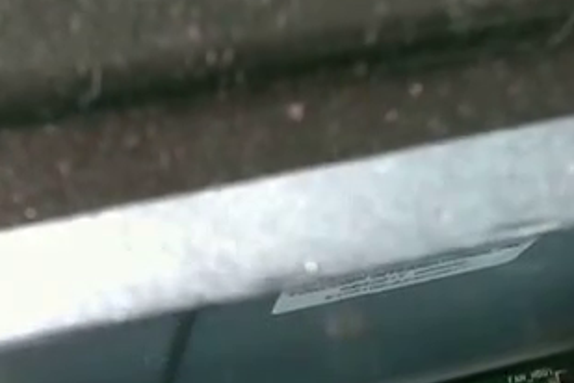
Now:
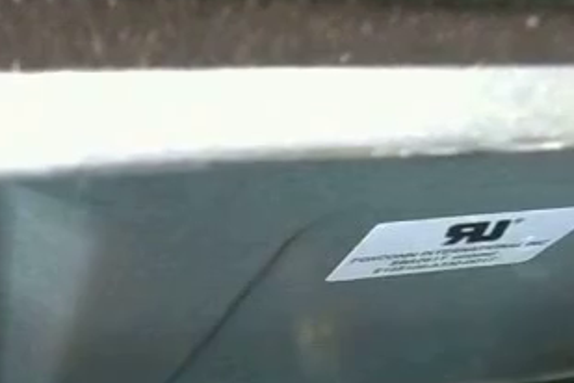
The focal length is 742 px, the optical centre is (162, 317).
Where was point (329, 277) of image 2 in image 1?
[274, 311]
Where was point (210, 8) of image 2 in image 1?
out of view
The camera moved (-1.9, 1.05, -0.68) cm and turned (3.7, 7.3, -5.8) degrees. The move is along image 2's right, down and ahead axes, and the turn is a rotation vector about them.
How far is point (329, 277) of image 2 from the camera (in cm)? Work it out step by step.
In image 1: (274, 311)
Lens distortion: small
With the camera's turn undone = (274, 311) rotated by (-3.7, -7.3, 5.8) degrees = (176, 365)
Parallax in x = 176 - 329 = -153 px
Pixels from centre = 176 - 162 = 14 px
Depth = (focal length * move right - pixels from centre * move ahead) / parallax = (742 * (-1.9) - 14 * (-0.68)) / (-153) = (-1409.8 - (-9.52)) / (-153) = -1400.28 / (-153) = 9.2 cm
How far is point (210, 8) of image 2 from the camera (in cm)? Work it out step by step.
In image 1: out of view, so can't triangulate
Estimated depth ≈ 3.7 cm
